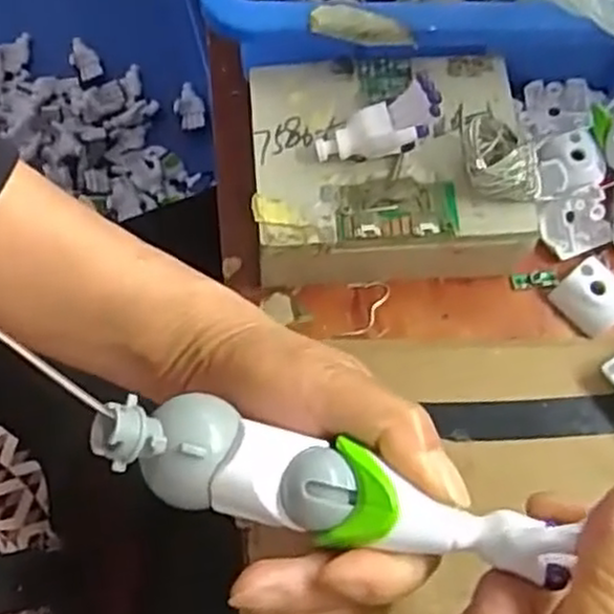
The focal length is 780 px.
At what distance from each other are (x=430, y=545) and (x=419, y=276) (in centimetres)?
16.4

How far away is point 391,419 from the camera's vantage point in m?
0.248

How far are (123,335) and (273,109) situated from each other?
12.8 centimetres

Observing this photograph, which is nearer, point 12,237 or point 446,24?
point 12,237

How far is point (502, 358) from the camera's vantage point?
36.3cm

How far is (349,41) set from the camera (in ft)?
1.124

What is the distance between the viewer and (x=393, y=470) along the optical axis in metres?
0.245

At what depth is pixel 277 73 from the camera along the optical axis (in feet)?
1.179

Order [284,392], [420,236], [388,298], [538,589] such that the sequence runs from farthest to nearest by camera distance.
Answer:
[388,298] → [420,236] → [284,392] → [538,589]

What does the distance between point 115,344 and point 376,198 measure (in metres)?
0.126

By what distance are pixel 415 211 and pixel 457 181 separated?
2.5cm

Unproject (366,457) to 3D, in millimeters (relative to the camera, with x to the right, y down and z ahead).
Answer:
(18, 46, 248)

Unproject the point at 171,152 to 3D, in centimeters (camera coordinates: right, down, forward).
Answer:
(-12.9, -14.7, 72.4)

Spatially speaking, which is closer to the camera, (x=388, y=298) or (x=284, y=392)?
(x=284, y=392)

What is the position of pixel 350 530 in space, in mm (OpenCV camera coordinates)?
(13, 67, 241)

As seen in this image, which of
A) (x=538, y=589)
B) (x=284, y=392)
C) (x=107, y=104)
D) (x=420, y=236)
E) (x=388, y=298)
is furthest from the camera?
(x=107, y=104)

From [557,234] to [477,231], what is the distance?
6.8 cm

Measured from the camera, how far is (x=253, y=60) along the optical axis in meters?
0.355

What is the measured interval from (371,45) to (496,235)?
10.2 cm

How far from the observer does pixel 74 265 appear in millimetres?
287

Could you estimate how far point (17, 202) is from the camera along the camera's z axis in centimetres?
28.4

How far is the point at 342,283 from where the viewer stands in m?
0.376
